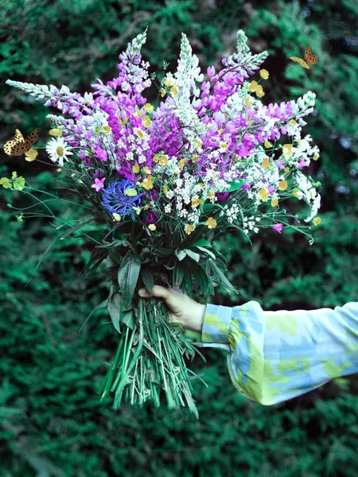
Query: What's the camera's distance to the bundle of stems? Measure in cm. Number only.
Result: 127
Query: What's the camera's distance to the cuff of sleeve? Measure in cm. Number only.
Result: 130
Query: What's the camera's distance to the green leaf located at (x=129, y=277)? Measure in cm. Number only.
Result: 120
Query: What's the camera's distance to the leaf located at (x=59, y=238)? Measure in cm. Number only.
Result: 121
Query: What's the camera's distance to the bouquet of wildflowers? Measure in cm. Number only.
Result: 114
